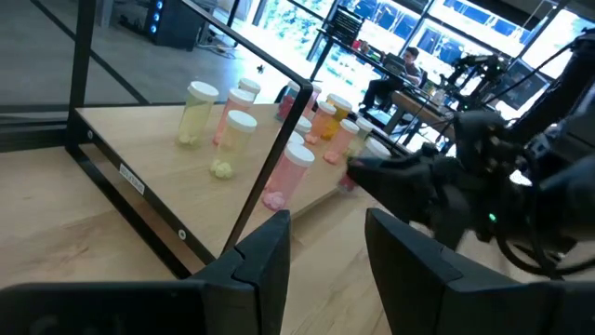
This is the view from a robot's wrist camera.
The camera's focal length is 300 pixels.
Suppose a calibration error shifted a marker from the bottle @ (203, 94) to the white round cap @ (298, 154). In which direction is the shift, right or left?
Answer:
right
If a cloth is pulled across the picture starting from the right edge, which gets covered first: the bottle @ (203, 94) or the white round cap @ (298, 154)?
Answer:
the white round cap
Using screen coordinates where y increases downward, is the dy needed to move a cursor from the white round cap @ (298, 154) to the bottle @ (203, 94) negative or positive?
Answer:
negative
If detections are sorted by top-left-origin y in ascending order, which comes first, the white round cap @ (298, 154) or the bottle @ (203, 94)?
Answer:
the bottle
